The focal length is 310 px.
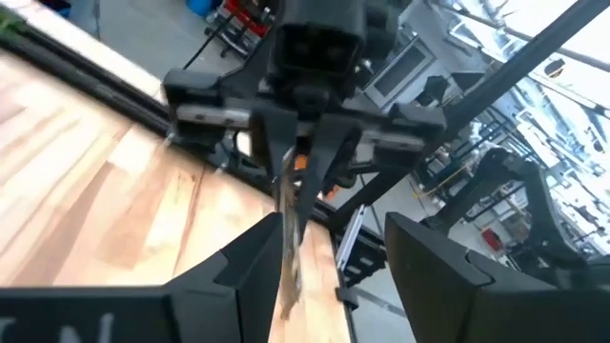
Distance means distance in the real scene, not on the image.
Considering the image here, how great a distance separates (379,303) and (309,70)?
238.2 cm

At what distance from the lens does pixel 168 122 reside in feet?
1.884

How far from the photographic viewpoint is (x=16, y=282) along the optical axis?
0.927 feet

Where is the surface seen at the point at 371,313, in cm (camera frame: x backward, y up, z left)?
(-212.0, -96.3, -44.0)

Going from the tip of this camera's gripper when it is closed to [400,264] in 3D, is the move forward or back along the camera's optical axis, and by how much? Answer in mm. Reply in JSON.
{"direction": "back", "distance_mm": 18}

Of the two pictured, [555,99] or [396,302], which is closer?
[396,302]

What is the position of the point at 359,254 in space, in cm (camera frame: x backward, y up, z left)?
(-79.7, -20.8, -13.5)

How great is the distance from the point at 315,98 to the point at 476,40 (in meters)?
5.451

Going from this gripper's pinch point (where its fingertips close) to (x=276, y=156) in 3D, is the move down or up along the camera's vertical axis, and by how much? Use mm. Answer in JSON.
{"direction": "up", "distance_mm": 29}

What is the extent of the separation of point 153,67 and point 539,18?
4.526 meters

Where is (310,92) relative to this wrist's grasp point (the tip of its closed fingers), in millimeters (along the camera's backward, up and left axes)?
(-84, 70, 8)

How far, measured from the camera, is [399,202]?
415.5cm

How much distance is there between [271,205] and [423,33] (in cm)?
503.9

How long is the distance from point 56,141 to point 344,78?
0.415 meters

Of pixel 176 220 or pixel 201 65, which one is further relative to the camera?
pixel 201 65

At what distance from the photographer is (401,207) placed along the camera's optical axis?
4.088 metres

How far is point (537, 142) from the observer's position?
448.0 centimetres

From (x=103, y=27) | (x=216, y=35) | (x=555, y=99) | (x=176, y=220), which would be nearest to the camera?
(x=176, y=220)

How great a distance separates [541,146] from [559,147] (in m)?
0.219

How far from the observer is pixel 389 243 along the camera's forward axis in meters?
0.102

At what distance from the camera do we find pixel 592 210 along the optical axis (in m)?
3.965

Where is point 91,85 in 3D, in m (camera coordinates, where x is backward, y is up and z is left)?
(-0.500, 0.146, 0.355)

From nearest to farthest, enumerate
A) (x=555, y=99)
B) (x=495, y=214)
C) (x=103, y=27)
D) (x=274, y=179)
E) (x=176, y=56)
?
(x=274, y=179) → (x=103, y=27) → (x=176, y=56) → (x=555, y=99) → (x=495, y=214)

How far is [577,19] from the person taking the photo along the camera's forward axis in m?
0.497

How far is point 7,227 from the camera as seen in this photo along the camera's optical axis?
306 mm

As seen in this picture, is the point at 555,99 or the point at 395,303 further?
the point at 555,99

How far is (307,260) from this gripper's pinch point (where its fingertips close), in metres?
0.521
